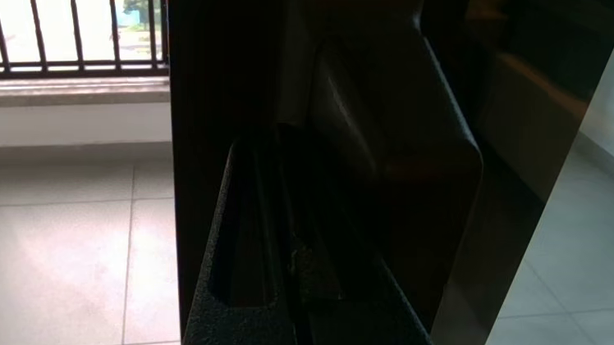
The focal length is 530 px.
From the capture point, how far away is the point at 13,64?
1.879m

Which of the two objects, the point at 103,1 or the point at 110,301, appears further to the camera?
the point at 103,1

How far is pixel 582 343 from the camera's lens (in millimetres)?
1476

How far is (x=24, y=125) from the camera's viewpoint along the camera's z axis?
1770 mm

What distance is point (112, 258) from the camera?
146.8 cm

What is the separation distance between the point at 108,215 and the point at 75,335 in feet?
1.461

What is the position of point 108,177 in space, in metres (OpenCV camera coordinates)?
(-0.684, 0.018, 1.738)

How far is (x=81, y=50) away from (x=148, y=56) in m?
0.252

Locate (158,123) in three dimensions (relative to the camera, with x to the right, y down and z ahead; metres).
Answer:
(-0.537, -0.175, 1.827)

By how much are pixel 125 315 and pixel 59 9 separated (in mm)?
1192

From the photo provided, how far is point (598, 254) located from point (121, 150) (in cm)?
160.1

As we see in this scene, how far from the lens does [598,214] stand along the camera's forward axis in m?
1.914

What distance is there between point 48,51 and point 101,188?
655 millimetres

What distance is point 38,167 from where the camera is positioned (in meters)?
1.721

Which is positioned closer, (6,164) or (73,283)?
(73,283)

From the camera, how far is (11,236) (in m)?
1.474

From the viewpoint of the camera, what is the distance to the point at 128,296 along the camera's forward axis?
1.376 m

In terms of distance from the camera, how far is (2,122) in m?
1.754

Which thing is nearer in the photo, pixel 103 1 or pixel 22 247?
pixel 22 247

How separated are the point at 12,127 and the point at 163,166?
56.7 cm

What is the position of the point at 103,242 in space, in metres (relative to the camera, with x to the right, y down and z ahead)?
(-0.610, 0.209, 1.513)
